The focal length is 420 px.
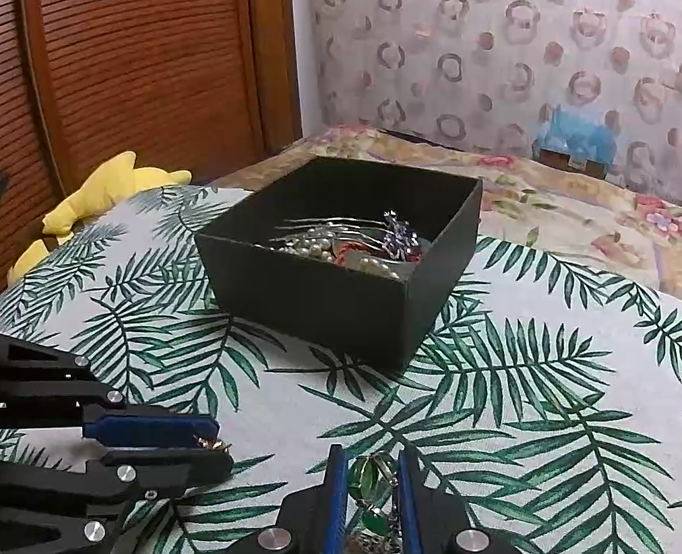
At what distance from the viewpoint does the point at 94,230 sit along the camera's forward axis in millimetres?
406

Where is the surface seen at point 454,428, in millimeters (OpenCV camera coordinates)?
(51, 66, 171)

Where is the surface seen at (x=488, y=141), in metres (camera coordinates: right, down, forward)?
(0.713, -0.705, 1.914)

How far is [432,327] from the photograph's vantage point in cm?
22.7

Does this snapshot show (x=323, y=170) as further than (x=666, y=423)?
Yes

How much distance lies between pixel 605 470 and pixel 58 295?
412 millimetres

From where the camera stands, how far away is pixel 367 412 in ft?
0.60

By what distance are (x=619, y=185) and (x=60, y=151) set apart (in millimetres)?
2116

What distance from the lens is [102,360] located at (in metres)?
0.23

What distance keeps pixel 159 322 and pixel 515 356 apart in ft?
0.72

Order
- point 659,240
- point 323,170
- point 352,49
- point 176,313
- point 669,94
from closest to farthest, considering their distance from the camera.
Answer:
point 176,313, point 323,170, point 659,240, point 669,94, point 352,49

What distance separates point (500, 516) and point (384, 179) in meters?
0.23

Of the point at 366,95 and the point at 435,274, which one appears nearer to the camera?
the point at 435,274

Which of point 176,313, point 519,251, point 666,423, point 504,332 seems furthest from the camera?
point 519,251

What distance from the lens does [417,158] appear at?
4.308 feet

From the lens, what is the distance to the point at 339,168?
30.2 centimetres

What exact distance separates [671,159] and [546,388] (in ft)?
6.37

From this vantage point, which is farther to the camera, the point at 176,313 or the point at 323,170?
the point at 323,170

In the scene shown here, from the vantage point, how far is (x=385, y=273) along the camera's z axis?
0.713 ft

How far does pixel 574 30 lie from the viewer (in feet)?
4.62

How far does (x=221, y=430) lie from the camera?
18.3cm

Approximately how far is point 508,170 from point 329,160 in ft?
3.50

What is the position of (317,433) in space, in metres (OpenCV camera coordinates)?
(-0.011, 0.070, 0.178)
